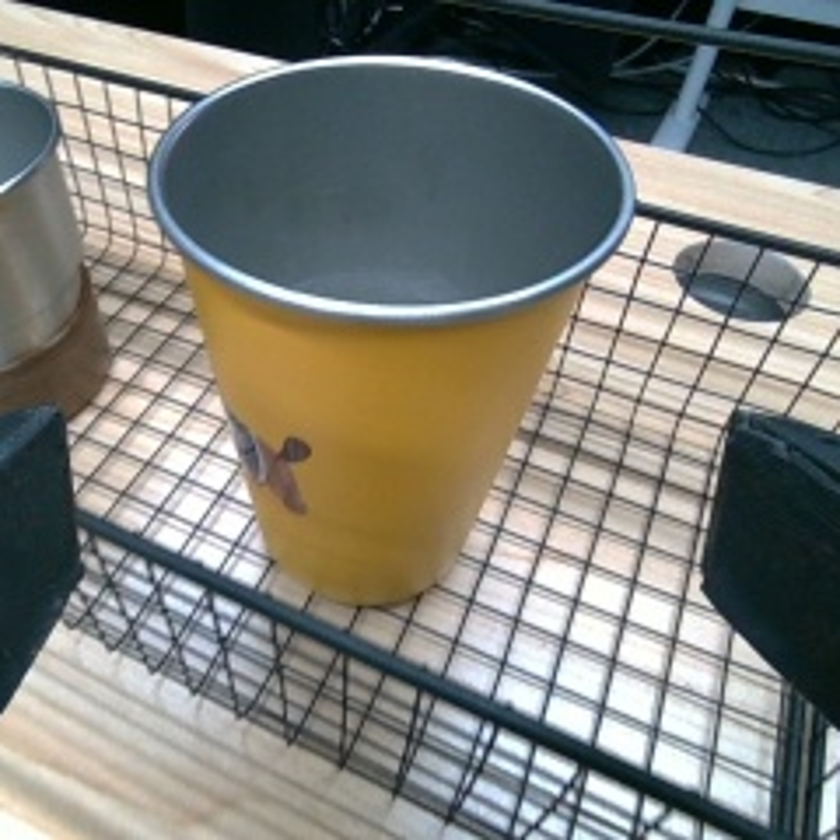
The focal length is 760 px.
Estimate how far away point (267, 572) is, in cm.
21.0
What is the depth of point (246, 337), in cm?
12.6
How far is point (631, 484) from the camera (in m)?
0.23
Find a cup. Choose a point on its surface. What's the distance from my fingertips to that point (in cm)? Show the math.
Where the fingertips would meet: pixel (384, 463), depth ≈ 11.2 cm
Cup: pixel (393, 197), depth ≈ 18.7 cm
Ahead = object depth - fingertip depth = 18.7 - 11.2 = 7.5 cm
Right of the fingertips ≈ 0.8 cm
Down from the fingertips ≈ -6.1 cm
Straight-line distance = √(ahead² + right² + down²) = √(7.5² + 0.8² + (-6.1)²) = 9.7 cm
